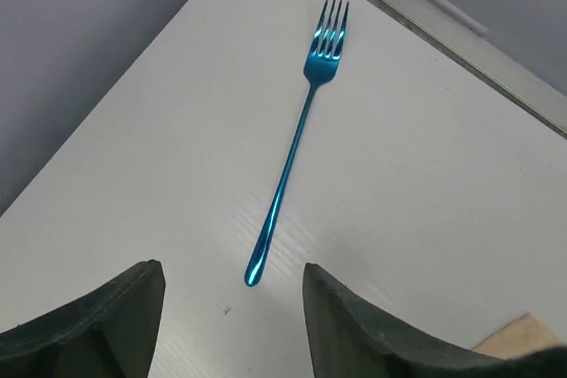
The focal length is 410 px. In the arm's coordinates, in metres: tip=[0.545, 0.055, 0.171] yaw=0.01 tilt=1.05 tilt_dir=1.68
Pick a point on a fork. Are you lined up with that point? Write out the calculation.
Fork: at (323, 58)
Where the gripper would land if lowered vertically: (275, 277)
Error right in the picture ≈ 0.038 m
Error up in the picture ≈ 0.165 m
Picture right, in the arm's axes = (cos(yaw), sin(yaw)) = (cos(0.01), sin(0.01)) = (1.000, 0.010)
Picture up, in the arm's axes = (-sin(yaw), cos(yaw)) = (-0.010, 1.000)
Move = error right × picture right + error up × picture up = 0.038 × (1.000, 0.010) + 0.165 × (-0.010, 1.000) = (0.036, 0.165) m
Target = tip + move = (0.545, 0.055) + (0.036, 0.165) = (0.581, 0.220) m
Length of the move = √(0.036² + 0.165²) = 0.169 m
Lined up (within 0.02 m)? 0.169 ≥ 0.02, so no
